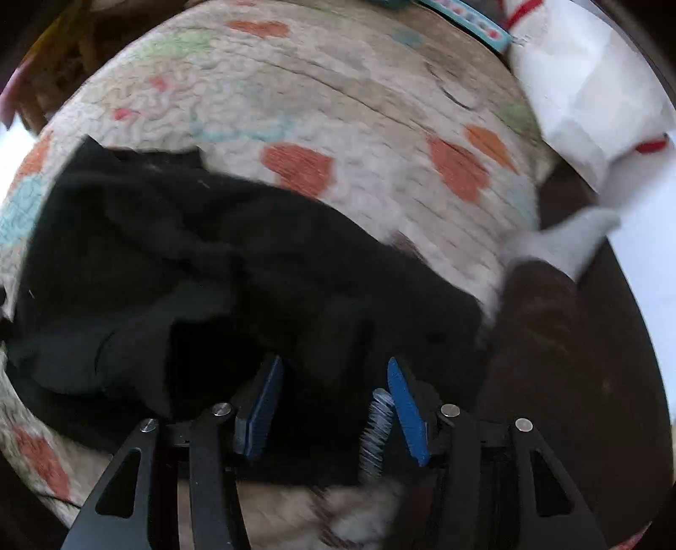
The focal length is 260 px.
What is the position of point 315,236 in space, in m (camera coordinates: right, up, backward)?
(-0.010, 0.031, -0.149)

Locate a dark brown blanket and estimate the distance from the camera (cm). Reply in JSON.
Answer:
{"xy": [549, 346], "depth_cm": 15.3}

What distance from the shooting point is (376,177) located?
21.0 centimetres

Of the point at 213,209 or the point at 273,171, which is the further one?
the point at 273,171

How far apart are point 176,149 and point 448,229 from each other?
0.814 ft

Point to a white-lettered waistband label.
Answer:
(375, 427)

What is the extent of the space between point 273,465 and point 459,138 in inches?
14.60

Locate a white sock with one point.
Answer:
(566, 241)

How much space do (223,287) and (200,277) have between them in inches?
0.61

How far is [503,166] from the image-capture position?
0.893ft

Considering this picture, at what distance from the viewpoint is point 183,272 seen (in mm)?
126

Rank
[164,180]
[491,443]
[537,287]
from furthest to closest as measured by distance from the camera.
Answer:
[537,287]
[164,180]
[491,443]

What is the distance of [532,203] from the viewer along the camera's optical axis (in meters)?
0.293

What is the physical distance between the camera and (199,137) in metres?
0.167

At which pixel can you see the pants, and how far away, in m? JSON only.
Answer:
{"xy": [203, 270], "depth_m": 0.127}

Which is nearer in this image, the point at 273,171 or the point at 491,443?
the point at 491,443

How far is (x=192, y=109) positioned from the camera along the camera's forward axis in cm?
16.5

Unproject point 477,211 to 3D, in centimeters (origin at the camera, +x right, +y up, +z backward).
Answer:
(15.4, 8.4, -23.8)

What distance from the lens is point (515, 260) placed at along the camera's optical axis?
0.732 ft

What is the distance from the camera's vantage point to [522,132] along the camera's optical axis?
33.3cm

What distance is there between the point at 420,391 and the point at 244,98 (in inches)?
10.36
